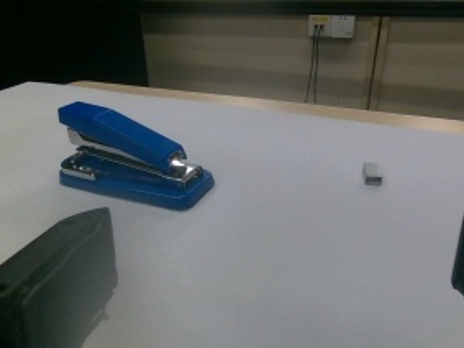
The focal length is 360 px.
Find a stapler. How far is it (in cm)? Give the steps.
Location: (127, 164)
Edge pixels: (123, 198), (141, 124)
Span in pixels = √((141 − 123)² + (198 − 124)²) = 76 px
Physical span ≈ 6.0 cm
Depth = focal length × physical span / span in pixels = 360 × 6.0 / 76 = 28.4 cm
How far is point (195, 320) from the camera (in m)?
0.18
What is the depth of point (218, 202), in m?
0.27
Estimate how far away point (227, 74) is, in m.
1.57
